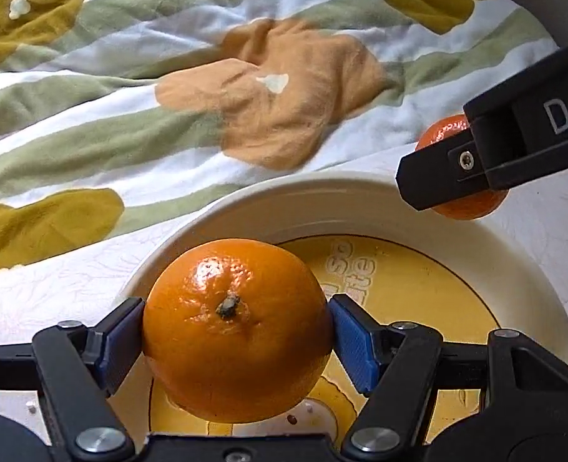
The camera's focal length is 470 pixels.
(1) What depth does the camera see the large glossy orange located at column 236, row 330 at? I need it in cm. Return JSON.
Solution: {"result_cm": 12.1}
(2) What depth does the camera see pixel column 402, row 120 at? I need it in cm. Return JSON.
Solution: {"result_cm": 54.1}
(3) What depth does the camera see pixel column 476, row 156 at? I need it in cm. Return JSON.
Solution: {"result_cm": 9.4}
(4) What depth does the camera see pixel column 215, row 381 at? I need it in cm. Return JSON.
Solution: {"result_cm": 12.0}
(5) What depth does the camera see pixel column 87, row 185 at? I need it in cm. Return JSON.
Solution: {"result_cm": 48.7}
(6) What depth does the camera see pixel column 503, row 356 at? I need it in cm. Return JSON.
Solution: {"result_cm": 9.0}
